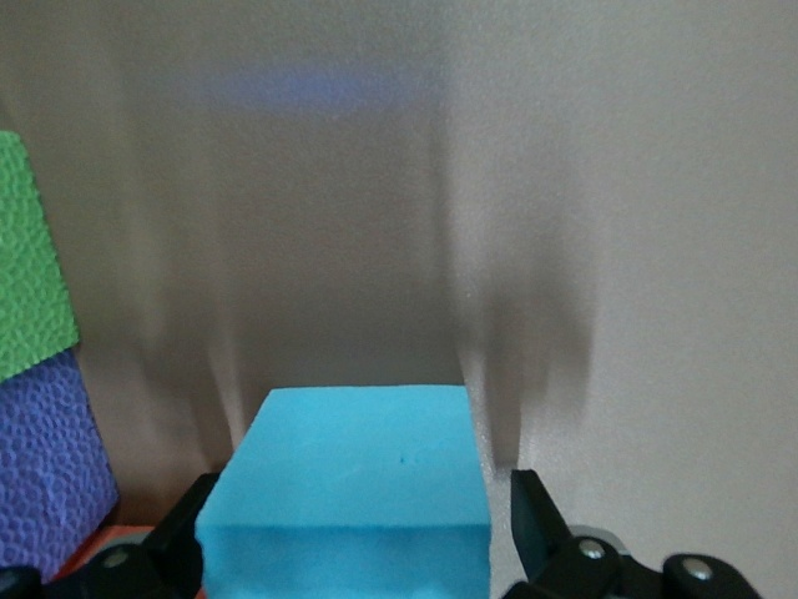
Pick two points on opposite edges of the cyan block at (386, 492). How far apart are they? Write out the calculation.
Real span ≈ 6.2 cm
Endpoints: (211, 492), (485, 492)
Span in the image = 485 - 211 = 274 px
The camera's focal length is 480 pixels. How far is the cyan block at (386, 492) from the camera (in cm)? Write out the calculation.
Depth = focal length × real span / span in the image = 480 × 6.2 / 274 = 10.9 cm
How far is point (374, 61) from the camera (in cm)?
12.6
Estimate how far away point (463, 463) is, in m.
0.116
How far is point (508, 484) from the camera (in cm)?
16.1
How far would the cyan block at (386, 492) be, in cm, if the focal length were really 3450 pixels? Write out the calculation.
Depth = focal length × real span / span in the image = 3450 × 6.2 / 274 = 78.1 cm
